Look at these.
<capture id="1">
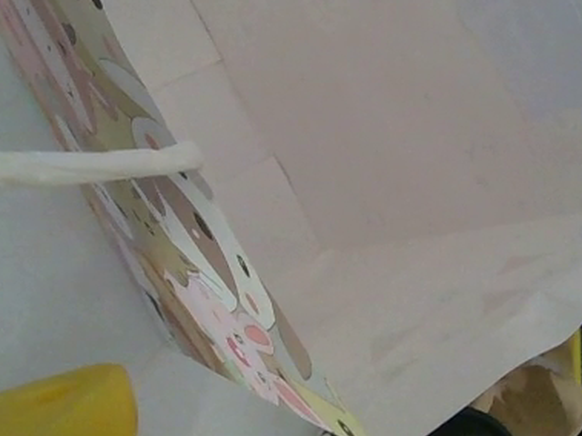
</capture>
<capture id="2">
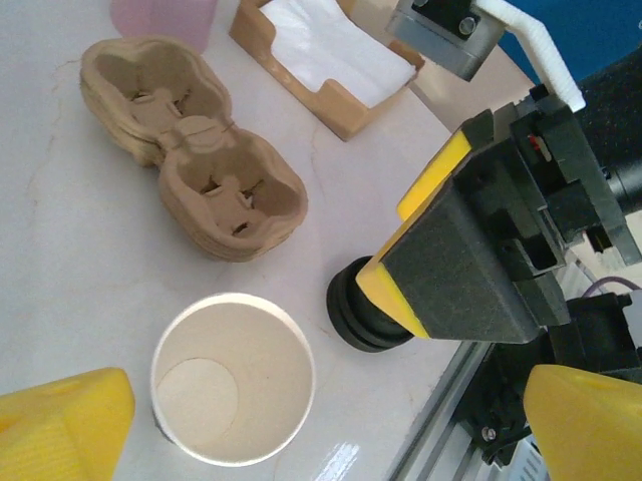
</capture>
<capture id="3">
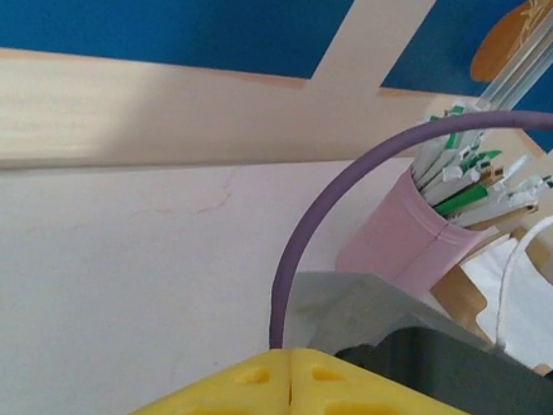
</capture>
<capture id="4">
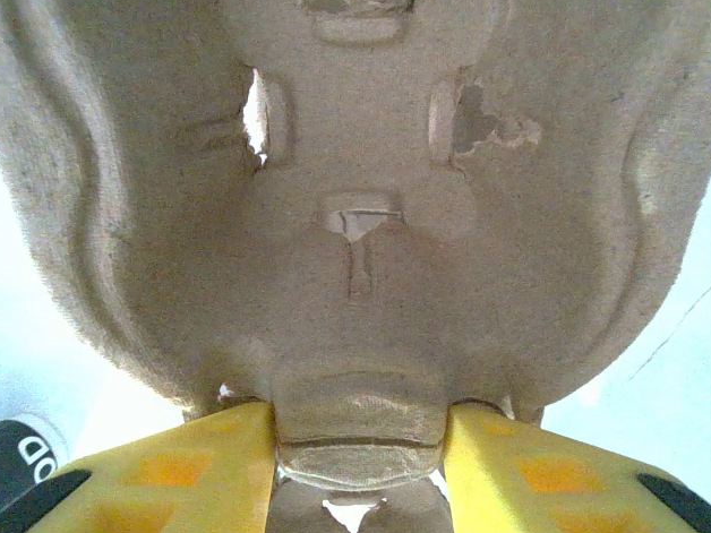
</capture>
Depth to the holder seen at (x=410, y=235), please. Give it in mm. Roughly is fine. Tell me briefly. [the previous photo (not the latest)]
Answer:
494 millimeters or so.
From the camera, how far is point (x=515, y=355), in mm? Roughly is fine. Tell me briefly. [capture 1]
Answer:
About 125 millimeters.
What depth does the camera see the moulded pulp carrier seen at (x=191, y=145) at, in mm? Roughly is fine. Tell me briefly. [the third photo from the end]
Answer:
310 millimeters.
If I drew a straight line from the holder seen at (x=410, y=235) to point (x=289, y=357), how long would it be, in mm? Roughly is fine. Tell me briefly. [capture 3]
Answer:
Roughly 427 millimeters in a straight line.
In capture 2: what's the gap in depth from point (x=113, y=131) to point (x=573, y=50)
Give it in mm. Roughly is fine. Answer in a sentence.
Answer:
Point (x=573, y=50) is 224 millimeters farther back.
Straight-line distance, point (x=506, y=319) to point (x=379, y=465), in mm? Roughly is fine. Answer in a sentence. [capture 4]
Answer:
My estimate is 37 millimeters.
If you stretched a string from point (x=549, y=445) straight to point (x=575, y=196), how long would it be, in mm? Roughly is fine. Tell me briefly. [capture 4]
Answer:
~41 millimeters
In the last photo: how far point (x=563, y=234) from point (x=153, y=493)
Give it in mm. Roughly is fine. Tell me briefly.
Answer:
Best guess: 76 millimeters.
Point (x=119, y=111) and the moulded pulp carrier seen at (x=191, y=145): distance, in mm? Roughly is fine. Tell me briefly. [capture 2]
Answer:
About 55 millimeters, straight-line.
